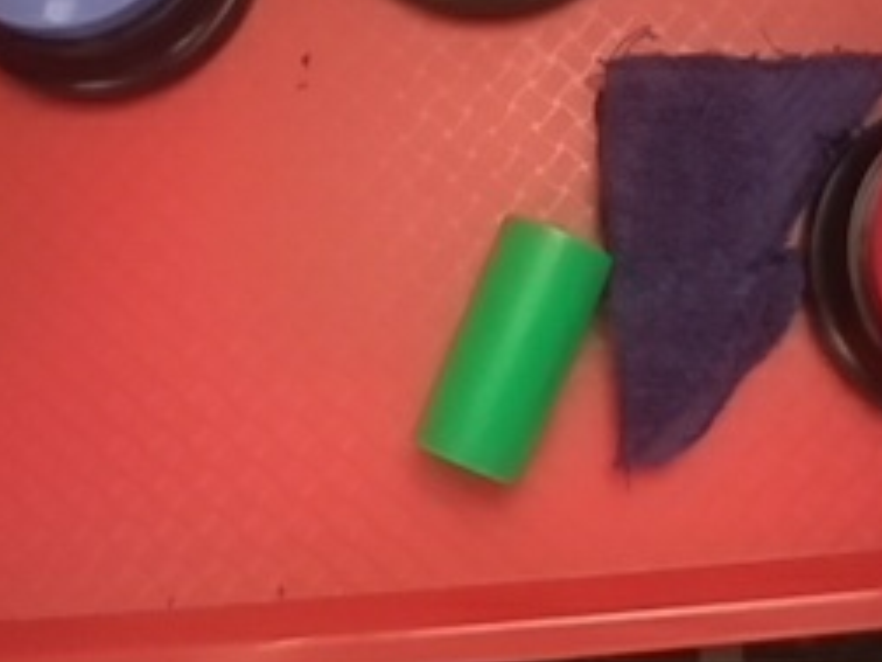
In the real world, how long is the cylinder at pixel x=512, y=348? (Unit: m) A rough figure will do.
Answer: Maybe 0.06 metres.
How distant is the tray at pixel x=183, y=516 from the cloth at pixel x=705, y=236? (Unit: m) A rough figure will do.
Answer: It's about 0.15 metres.
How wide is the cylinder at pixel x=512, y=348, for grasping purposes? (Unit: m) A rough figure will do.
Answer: Somewhere near 0.03 metres.
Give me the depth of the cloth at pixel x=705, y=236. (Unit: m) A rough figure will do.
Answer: Depth: 0.28 metres.
